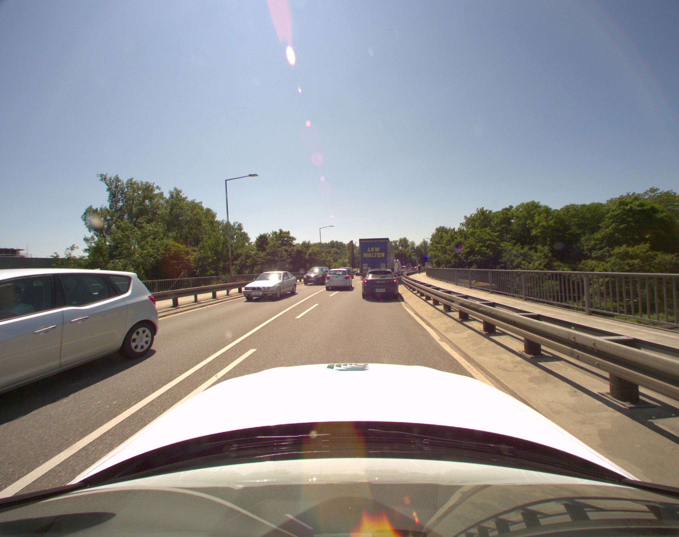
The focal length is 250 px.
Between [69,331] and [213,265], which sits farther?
[213,265]

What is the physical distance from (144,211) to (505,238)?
8748cm

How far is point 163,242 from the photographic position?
4529cm

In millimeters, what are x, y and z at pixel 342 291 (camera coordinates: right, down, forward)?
(-135, 1515, 16099)

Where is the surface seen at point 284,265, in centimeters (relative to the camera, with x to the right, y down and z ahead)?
(-959, -19, 4089)

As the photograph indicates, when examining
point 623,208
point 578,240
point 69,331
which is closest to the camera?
point 69,331

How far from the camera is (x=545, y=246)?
171ft

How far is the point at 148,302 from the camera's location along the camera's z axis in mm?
4724

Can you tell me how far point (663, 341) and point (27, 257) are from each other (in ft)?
440

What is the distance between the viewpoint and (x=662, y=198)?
57.3m

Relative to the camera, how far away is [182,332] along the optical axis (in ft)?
20.2

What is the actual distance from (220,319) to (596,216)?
82748 mm

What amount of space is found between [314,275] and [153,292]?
1791 centimetres

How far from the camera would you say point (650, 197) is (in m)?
60.2

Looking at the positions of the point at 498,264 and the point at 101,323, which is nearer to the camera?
the point at 101,323

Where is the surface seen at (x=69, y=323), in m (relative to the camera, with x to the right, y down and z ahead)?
(-3.53, 0.71, 3.26)

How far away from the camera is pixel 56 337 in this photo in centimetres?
326

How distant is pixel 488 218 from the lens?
226 feet

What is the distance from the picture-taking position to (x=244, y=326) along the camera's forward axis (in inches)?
265

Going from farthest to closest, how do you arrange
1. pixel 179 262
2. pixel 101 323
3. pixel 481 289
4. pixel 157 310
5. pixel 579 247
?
1. pixel 579 247
2. pixel 179 262
3. pixel 481 289
4. pixel 157 310
5. pixel 101 323

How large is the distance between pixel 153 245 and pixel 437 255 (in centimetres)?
5834

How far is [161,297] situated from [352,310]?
5642 millimetres

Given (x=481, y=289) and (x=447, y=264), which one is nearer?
(x=481, y=289)
